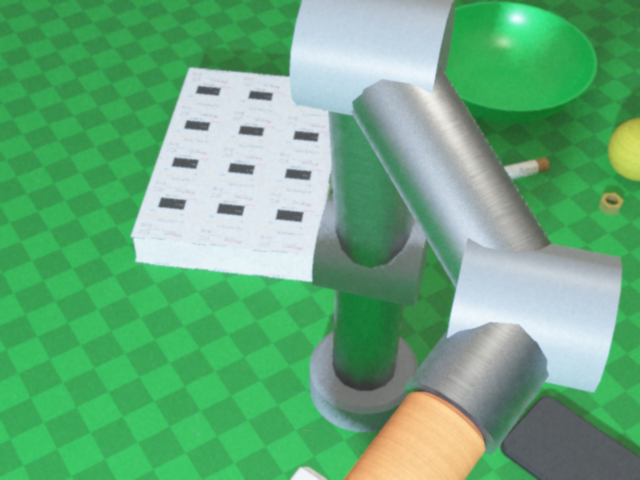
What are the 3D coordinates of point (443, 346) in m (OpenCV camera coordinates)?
(0.058, 0.050, 0.478)

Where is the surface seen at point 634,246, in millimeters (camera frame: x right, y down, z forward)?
(299, 6, 966)

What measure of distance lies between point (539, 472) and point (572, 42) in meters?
0.53

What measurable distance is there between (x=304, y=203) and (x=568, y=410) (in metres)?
0.30

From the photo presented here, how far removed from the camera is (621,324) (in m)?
0.90

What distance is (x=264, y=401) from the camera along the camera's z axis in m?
0.84

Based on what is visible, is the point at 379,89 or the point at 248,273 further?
the point at 248,273

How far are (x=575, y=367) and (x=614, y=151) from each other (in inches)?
22.69

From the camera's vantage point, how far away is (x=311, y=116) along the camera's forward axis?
1.03 meters

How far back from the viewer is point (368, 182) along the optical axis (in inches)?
23.55

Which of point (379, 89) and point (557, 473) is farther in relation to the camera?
point (557, 473)

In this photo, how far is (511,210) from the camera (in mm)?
491

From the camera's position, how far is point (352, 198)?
620 mm

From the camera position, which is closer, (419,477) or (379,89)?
(419,477)

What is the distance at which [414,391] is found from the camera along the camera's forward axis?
482mm

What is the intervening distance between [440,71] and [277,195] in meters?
0.45

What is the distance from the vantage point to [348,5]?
0.51 m
